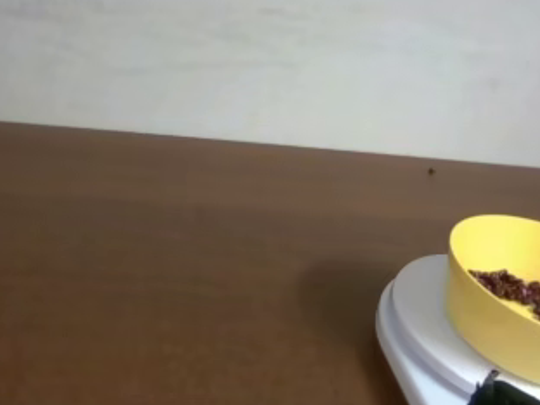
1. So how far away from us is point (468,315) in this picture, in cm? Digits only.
31.8
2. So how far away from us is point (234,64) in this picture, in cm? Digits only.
59.4
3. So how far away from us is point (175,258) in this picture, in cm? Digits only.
42.0
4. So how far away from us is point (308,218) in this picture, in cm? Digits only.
51.2
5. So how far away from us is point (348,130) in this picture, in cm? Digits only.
65.6
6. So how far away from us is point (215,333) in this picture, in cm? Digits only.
35.9
